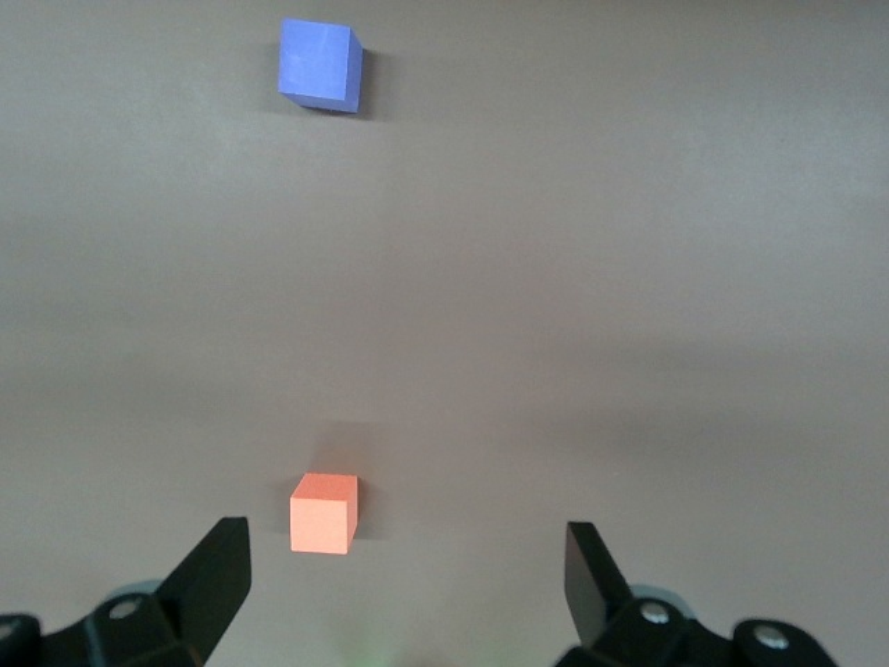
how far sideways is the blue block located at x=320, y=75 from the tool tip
98mm left
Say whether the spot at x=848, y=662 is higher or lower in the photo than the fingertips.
lower
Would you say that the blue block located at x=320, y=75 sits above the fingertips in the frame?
yes
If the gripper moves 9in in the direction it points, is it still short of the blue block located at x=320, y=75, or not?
yes
